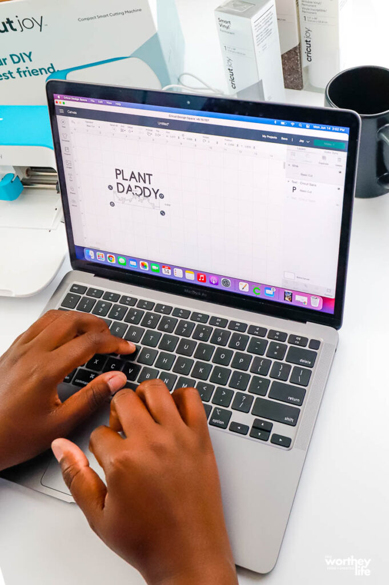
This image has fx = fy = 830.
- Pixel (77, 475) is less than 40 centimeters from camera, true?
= no
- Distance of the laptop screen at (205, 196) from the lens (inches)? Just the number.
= 28.9
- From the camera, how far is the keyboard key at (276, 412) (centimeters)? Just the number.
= 70.1
